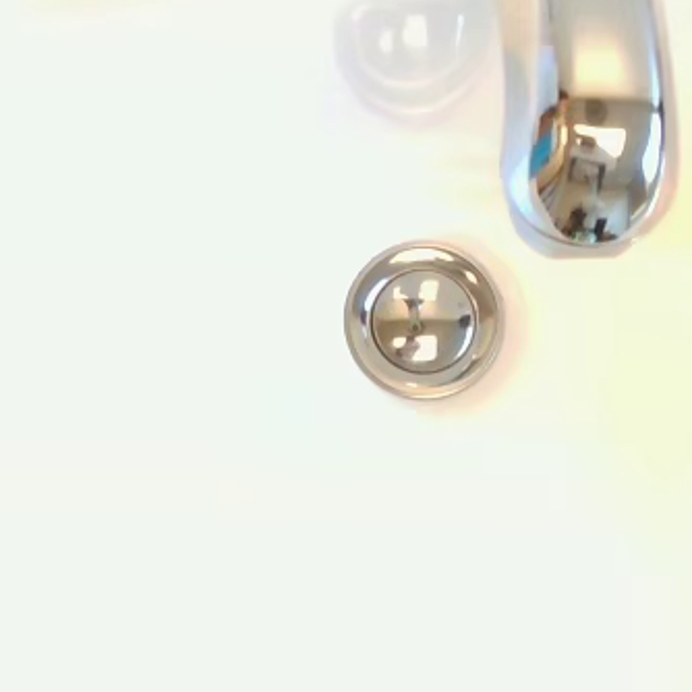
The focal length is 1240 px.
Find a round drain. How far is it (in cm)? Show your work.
Location: (425, 320)
Edge pixels: (369, 267), (479, 377)
Size in pixels = √((479 − 369)² + (377 − 267)²) = 156 px
Physical size ≈ 5.7 cm
Depth = focal length × physical size / size in pixels = 1240 × 5.7 / 156 = 45.3 cm
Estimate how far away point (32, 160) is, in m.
0.46
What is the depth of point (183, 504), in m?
0.45
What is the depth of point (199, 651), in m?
0.45
